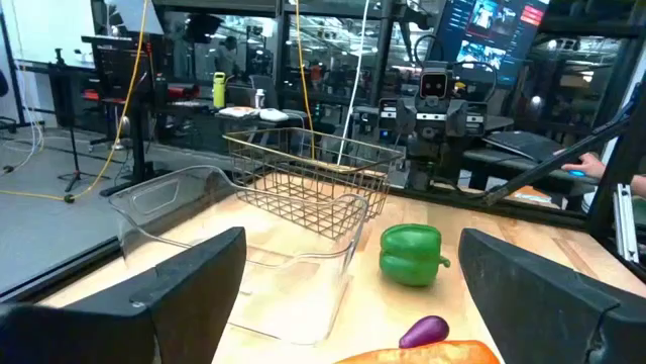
Are my finger tips less than 0.8 m off from the green pepper? yes
